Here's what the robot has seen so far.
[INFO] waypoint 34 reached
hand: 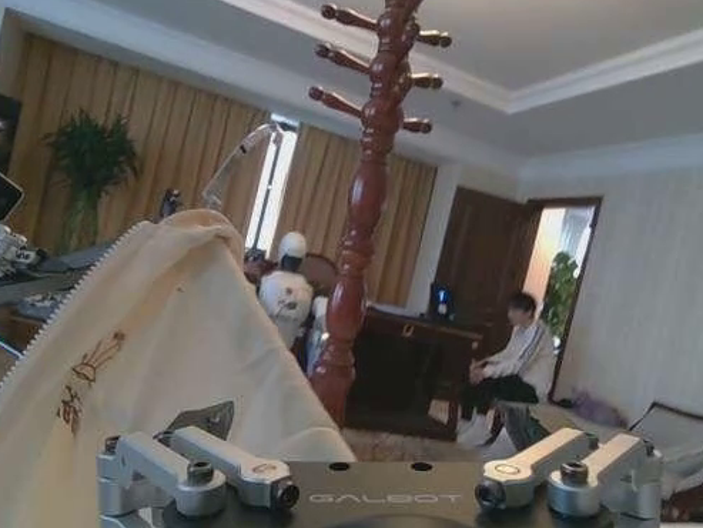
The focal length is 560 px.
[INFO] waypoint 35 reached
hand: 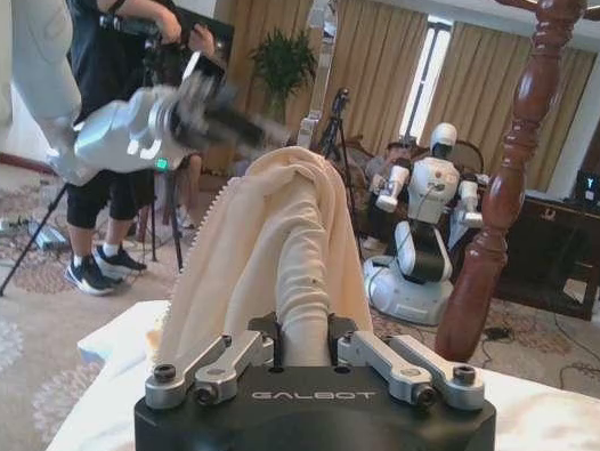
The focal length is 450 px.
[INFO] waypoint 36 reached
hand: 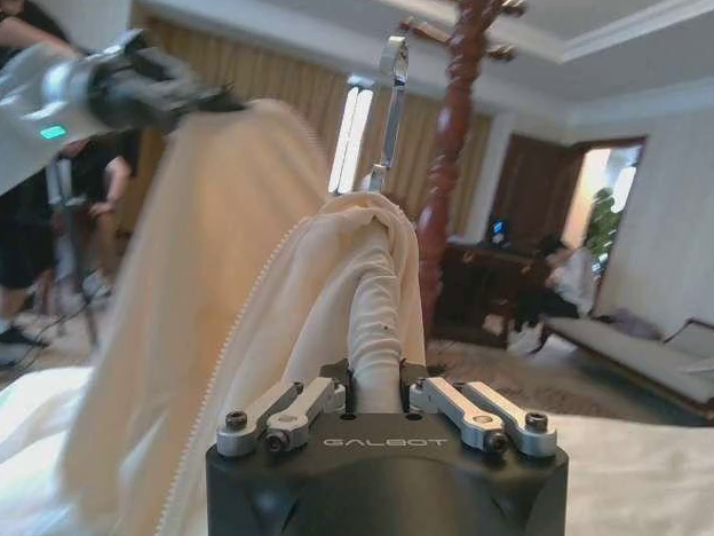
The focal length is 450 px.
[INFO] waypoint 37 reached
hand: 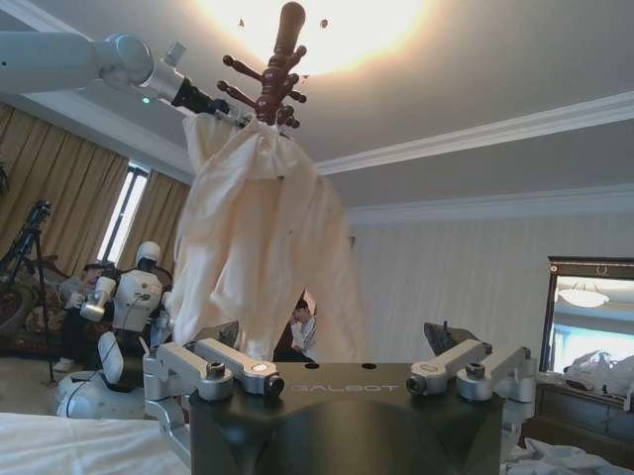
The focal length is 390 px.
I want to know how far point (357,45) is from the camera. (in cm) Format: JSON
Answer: {"result_cm": 215}
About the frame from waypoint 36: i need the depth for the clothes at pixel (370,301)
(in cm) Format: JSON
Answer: {"result_cm": 20}
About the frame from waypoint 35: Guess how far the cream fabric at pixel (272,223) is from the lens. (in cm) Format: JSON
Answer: {"result_cm": 22}
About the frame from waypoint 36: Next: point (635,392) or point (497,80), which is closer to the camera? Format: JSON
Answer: {"result": "point (635,392)"}
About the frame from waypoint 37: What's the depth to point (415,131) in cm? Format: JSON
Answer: {"result_cm": 313}
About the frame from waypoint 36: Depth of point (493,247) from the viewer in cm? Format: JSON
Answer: {"result_cm": 358}
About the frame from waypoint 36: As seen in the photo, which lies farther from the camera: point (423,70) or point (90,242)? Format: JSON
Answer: {"result": "point (423,70)"}
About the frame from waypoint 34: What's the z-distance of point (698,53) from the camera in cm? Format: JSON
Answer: {"result_cm": 280}
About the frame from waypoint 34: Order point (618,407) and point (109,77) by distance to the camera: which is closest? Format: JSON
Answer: {"result": "point (618,407)"}
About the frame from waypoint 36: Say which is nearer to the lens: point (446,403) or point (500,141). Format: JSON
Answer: {"result": "point (446,403)"}
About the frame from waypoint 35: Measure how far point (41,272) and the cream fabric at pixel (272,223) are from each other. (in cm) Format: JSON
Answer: {"result_cm": 224}
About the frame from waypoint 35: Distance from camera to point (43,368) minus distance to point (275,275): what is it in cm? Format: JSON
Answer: {"result_cm": 125}
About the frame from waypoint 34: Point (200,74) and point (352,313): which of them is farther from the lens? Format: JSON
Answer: {"result": "point (200,74)"}
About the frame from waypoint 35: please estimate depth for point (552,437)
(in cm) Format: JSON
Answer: {"result_cm": 75}
